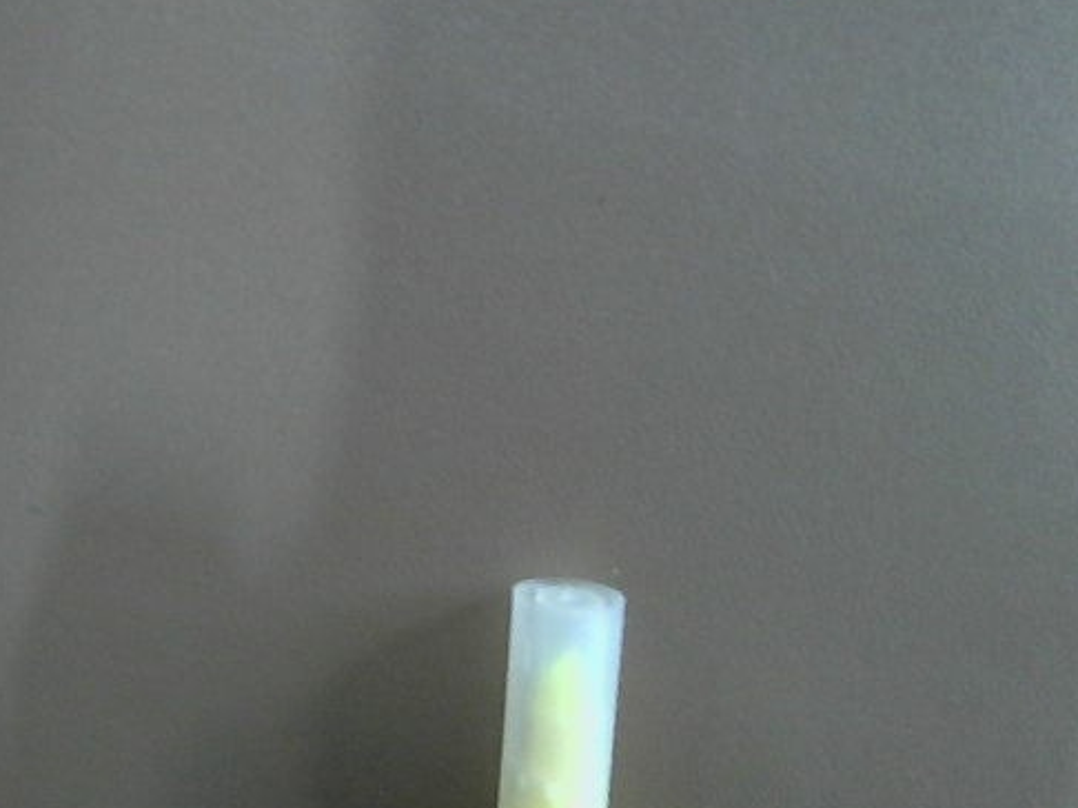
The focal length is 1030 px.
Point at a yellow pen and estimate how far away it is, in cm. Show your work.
Location: (564, 624)
Edge pixels: (503, 752), (612, 760)
Size in the image = √((612 − 503)² + (760 − 752)²) = 109 px
Physical size ≈ 1.6 cm
Distance = focal length × physical size ÷ size in the image = 1030 × 1.6 ÷ 109 = 15.1 cm
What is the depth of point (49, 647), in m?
0.152
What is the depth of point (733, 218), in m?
0.147
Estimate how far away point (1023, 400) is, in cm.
15.0
